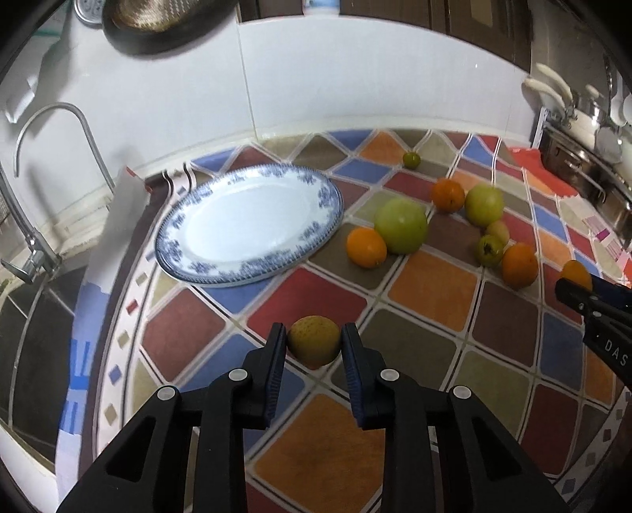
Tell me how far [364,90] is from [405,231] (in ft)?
0.95

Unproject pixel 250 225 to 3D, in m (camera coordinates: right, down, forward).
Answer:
(-0.067, -0.046, 0.252)

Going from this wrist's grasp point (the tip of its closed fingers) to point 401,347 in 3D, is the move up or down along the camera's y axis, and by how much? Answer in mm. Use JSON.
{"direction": "down", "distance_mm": 20}

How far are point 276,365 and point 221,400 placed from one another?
28 millimetres

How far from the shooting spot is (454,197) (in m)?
0.22

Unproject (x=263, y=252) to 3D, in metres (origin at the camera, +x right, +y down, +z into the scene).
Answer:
(-0.046, -0.014, 0.218)

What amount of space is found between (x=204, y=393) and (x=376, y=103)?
1.446ft

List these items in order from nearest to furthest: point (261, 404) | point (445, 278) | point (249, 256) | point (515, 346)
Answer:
point (261, 404) < point (515, 346) < point (445, 278) < point (249, 256)

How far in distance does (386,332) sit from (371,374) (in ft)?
0.29

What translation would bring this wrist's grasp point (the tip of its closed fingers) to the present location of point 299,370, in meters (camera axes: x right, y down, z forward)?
(-0.009, 0.032, 0.017)

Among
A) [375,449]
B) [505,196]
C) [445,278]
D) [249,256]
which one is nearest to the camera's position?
[375,449]

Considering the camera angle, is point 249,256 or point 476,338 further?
point 249,256

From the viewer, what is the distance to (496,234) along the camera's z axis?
7.69 inches

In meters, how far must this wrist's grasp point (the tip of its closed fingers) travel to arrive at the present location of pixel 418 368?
0.08

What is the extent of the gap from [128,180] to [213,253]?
0.22 m

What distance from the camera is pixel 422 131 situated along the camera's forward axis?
0.35 metres

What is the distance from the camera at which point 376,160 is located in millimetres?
346

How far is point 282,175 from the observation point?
12.21 inches

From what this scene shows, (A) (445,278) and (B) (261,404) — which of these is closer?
(B) (261,404)

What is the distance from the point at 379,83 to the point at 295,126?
0.535ft

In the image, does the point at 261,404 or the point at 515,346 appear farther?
the point at 515,346

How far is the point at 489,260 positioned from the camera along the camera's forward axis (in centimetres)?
17.9

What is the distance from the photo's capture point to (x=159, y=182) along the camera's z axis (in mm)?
322

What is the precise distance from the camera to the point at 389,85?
308 millimetres

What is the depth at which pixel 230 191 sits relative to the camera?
304mm

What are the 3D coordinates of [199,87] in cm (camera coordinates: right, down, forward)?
(-16.9, -26.7, 25.6)

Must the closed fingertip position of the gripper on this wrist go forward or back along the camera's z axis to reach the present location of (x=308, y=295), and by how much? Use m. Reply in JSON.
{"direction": "forward", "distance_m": 0.057}
